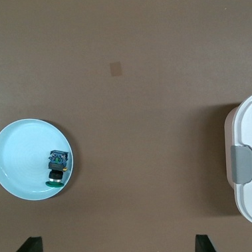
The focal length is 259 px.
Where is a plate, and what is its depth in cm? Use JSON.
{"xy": [18, 150], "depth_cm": 58.9}
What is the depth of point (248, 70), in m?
0.56
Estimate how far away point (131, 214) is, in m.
0.60
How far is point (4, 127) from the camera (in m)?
0.57
